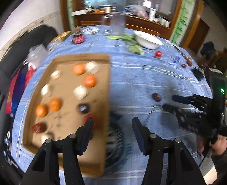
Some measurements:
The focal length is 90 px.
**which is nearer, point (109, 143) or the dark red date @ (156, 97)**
Point (109, 143)

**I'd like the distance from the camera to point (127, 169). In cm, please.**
13.1 centimeters

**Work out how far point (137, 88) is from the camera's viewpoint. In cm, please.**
23.4 centimeters

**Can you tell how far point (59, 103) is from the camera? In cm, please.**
17.8 centimeters

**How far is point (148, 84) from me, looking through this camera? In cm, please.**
24.4 centimeters

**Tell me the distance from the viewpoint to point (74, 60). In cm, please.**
25.9 centimeters

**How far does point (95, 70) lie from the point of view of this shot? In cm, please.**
23.8 centimeters

